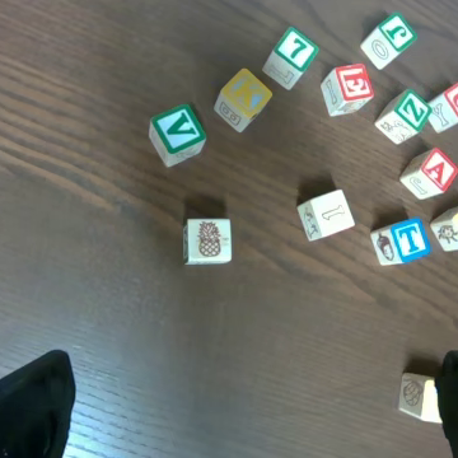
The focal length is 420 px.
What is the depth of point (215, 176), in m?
0.33
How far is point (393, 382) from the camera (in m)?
0.34
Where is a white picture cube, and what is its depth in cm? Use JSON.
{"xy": [327, 218], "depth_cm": 31.4}
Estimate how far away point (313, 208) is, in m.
0.31
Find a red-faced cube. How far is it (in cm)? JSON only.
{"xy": [346, 87], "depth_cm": 33.7}
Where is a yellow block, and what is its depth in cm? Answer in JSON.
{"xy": [244, 90], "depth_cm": 31.1}
